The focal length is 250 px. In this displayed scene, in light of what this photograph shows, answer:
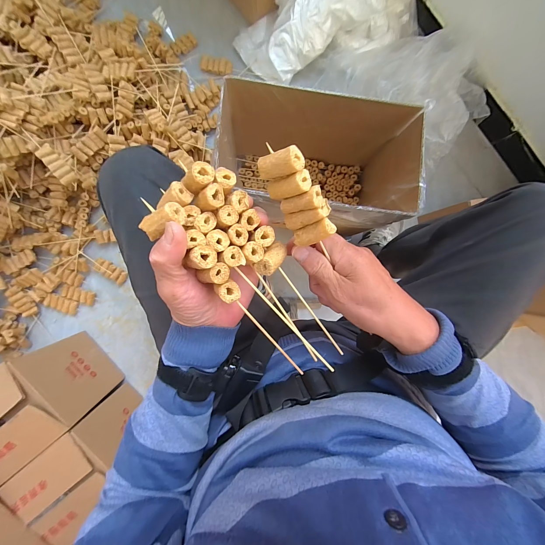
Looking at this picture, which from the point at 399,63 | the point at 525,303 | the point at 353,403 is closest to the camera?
the point at 353,403

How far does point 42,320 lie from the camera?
75.6 cm

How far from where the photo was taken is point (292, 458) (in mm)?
233

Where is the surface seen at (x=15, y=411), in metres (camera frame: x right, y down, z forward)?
(-0.531, 0.289, 0.526)

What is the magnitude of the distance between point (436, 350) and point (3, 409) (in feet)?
2.57

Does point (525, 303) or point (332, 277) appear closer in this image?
point (332, 277)

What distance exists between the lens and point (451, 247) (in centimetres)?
37.4

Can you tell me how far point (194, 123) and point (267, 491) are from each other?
82.3 cm

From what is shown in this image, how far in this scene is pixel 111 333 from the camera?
784 mm

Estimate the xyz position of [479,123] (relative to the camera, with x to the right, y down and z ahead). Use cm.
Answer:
(63.1, -45.4, 77.3)

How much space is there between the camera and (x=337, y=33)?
0.72 metres

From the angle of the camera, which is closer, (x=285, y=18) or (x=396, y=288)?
(x=396, y=288)

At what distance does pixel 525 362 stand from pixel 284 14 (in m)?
1.25

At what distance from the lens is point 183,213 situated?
202 millimetres

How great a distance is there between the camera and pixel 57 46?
648 millimetres

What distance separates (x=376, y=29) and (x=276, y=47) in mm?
277

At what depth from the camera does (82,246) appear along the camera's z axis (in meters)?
0.73

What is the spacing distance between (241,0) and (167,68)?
0.896 ft

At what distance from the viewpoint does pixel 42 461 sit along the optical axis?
55.6 cm

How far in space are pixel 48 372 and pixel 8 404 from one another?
3.13 inches

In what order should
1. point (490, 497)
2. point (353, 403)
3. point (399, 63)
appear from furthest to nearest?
point (399, 63) > point (353, 403) > point (490, 497)

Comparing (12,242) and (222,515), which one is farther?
(12,242)

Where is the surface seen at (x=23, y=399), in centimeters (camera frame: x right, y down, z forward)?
(-51.2, 26.1, 52.1)
